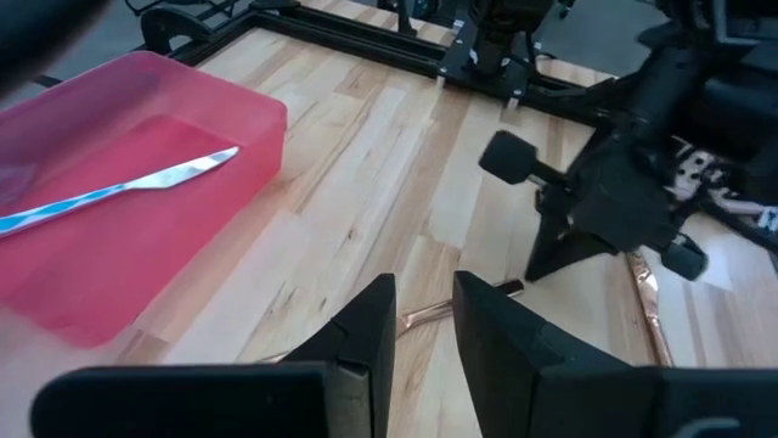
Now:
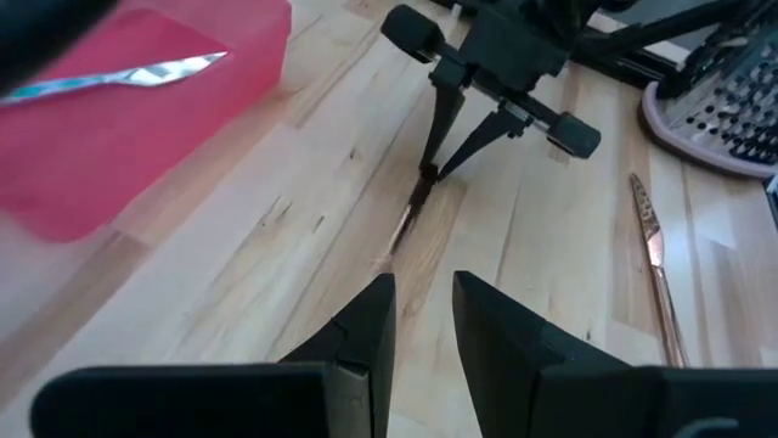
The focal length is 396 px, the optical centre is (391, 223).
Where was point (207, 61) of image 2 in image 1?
[216, 161]
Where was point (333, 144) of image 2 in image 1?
[332, 225]
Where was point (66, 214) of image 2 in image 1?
[95, 324]
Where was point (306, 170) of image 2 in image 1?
[308, 254]
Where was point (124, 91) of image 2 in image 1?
[142, 196]
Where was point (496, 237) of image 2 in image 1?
hidden
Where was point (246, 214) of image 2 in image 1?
[255, 303]
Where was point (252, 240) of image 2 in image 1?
[261, 328]
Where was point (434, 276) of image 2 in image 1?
[433, 348]
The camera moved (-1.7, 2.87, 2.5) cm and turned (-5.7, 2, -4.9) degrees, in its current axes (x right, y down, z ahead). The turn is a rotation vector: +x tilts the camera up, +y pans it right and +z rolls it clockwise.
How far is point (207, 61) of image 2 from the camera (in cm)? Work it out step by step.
In image 1: (216, 161)
Lens distortion: small
With the camera's turn undone = (216, 161) rotated by (5.7, -2, 4.9) degrees = (203, 102)
Disparity in y = 102 - 61 = 41 px
Pixels from centre = 102 - 223 = -121 px
Depth = (focal length · move down - pixels from centre · move ahead) / disparity = (396 · 2.87 - (-121) · 2.5) / 41 = (1136.52 - (-302.5)) / 41 = 1439.02 / 41 = 35.1 cm
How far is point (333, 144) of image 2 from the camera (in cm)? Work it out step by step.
In image 1: (332, 225)
Lens distortion: small
With the camera's turn undone = (332, 225) rotated by (5.7, -2, 4.9) degrees = (319, 180)
Disparity in y = 180 - 144 = 36 px
Pixels from centre = 180 - 223 = -43 px
Depth = (focal length · move down - pixels from centre · move ahead) / disparity = (396 · 2.87 - (-43) · 2.5) / 36 = (1136.52 - (-107.5)) / 36 = 1244.02 / 36 = 34.6 cm
